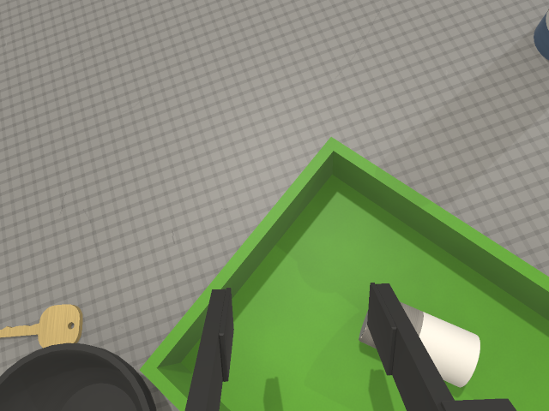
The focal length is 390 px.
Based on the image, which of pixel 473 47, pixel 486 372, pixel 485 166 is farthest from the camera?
pixel 473 47

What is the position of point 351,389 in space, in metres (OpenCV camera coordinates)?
(0.039, 0.094, 0.202)

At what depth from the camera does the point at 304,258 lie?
0.23 m

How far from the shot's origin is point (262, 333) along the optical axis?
21.5 cm

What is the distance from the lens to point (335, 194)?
0.768ft

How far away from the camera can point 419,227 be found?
0.21 m

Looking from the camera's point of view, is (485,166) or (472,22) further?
(472,22)

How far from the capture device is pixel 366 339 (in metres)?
0.19

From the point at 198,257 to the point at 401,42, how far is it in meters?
0.20

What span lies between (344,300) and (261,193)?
0.08 meters

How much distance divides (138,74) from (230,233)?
139 mm

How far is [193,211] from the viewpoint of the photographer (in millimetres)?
245

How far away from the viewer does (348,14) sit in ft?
0.91

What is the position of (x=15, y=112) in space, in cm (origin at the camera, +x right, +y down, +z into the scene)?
(-18.8, -6.7, 28.5)

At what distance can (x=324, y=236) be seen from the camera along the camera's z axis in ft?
0.74

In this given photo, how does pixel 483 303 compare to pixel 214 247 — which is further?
pixel 214 247

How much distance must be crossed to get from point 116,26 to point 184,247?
184mm
